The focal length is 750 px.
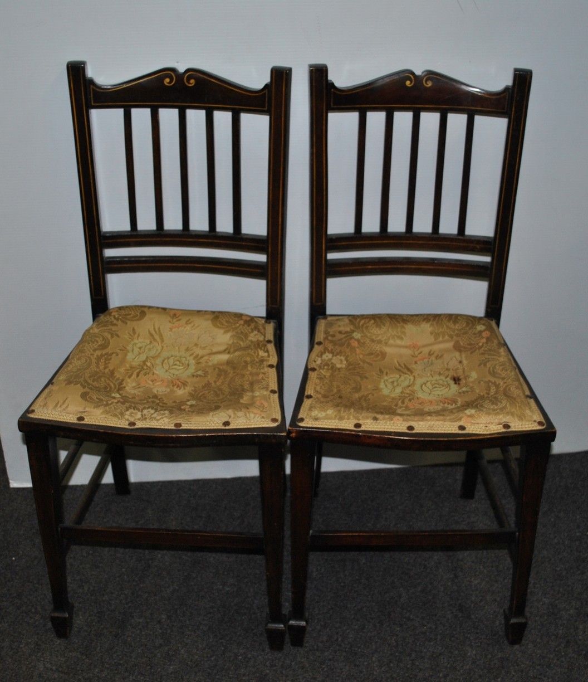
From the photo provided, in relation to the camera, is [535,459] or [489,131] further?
[489,131]

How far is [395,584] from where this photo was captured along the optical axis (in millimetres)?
1600

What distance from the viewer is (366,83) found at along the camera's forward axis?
139cm

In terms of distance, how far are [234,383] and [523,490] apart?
1.82ft

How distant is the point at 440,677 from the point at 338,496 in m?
0.53

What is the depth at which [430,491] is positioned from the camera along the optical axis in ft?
6.08

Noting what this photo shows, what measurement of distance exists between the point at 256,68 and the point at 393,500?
41.0 inches

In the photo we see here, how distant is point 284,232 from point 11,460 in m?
0.91

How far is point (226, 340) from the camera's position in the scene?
4.84ft

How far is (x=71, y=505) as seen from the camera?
5.92ft

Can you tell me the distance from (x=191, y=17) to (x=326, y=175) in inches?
15.5

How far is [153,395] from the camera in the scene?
4.49 ft

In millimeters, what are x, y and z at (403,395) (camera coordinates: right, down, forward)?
(203, 101, 1376)

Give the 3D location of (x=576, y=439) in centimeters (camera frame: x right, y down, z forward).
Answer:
(74, 26, 195)

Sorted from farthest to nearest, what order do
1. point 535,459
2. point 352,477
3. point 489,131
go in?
point 352,477 > point 489,131 > point 535,459

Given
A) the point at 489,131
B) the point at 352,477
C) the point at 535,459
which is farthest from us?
the point at 352,477

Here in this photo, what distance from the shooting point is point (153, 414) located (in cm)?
128

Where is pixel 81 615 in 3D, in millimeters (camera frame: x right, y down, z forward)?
(-436, 563, 1527)

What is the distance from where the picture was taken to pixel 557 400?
1.89m

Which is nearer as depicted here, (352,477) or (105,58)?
(105,58)

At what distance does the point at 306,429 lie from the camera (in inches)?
49.6

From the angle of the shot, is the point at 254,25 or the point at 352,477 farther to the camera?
the point at 352,477

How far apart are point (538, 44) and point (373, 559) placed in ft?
3.72
